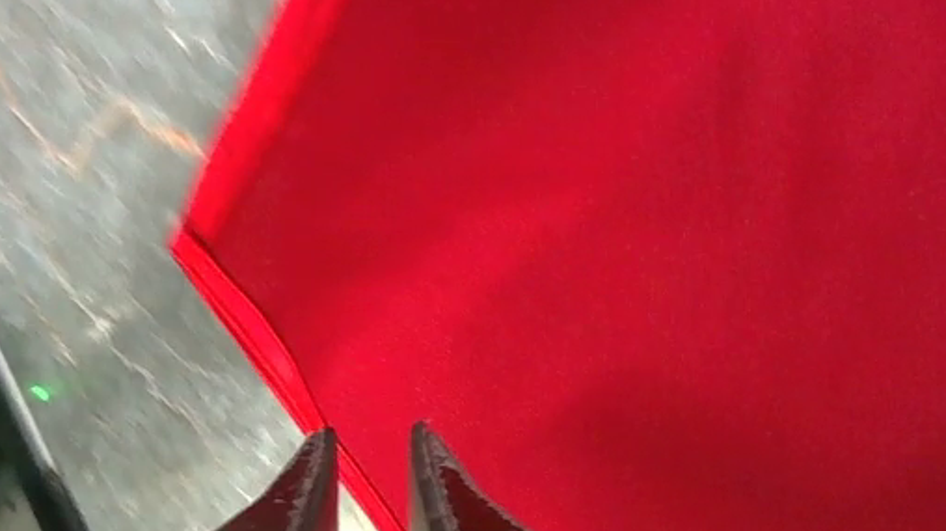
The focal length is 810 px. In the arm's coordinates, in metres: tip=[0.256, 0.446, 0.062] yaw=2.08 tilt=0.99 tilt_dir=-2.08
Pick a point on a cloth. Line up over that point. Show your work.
Cloth: at (684, 196)
Going straight down, the gripper lands at: (514, 410)
Error right in the image ≈ 0.039 m
Error up in the image ≈ 0.048 m
Image right, in the arm's axes = (cos(yaw), sin(yaw)) = (cos(2.08), sin(2.08)) = (-0.487, 0.873)
Image up, in the arm's axes = (-sin(yaw), cos(yaw)) = (-0.873, -0.487)
Move = error right · image right + error up · image up = 0.039 · (-0.487, 0.873) + 0.048 · (-0.873, -0.487) = (-0.061, 0.011) m
New position = tip + move = (0.256, 0.446) + (-0.061, 0.011) = (0.195, 0.457) m
Length of the move = √((-0.061)² + 0.011²) = 0.062 m
Already lined up (within 0.02 m)? 0.062 ≥ 0.02, so no
